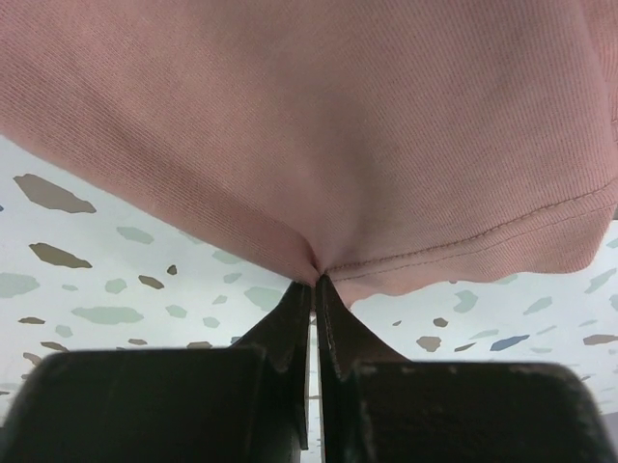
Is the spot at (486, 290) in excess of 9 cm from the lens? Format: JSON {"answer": true}
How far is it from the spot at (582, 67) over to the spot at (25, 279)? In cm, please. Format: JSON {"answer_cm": 18.6}
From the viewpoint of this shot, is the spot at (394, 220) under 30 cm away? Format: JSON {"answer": true}
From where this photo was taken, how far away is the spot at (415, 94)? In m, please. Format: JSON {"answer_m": 0.091}
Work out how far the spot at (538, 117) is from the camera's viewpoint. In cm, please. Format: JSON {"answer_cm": 9.5}
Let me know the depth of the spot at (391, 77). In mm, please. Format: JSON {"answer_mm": 88}
